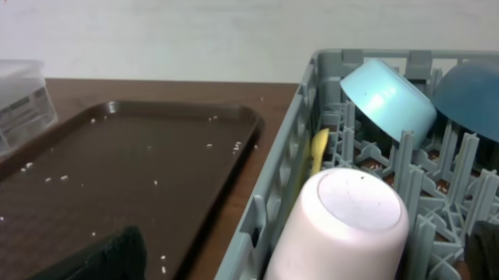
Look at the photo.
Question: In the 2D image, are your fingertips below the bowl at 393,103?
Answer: Yes

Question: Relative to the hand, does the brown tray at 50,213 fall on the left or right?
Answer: Left

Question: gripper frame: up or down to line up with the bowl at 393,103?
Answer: Down

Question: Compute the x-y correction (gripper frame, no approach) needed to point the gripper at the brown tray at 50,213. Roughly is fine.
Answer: 0.27 metres to the left; 0.15 metres down

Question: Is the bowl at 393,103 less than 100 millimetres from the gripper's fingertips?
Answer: No

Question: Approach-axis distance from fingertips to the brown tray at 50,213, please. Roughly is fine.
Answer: 0.21 metres

